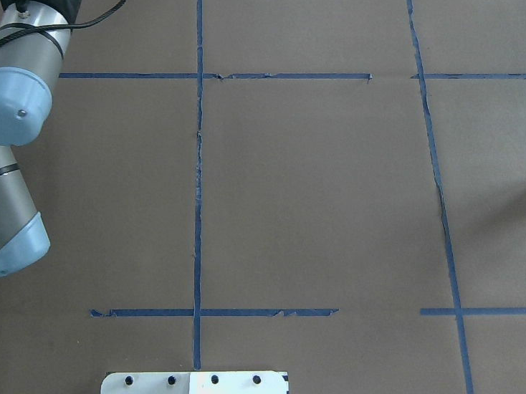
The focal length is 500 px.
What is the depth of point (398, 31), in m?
0.933
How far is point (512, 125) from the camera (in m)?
0.866
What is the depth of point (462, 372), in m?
0.732
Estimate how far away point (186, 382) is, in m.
0.701
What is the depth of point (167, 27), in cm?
93.2
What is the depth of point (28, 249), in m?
0.553
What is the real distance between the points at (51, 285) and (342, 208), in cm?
47.4
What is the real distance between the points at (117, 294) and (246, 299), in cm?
19.6
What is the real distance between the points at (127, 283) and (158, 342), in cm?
9.9
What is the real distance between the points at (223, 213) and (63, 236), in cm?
25.7
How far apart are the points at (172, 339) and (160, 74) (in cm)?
44.3
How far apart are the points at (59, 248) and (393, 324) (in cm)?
52.4
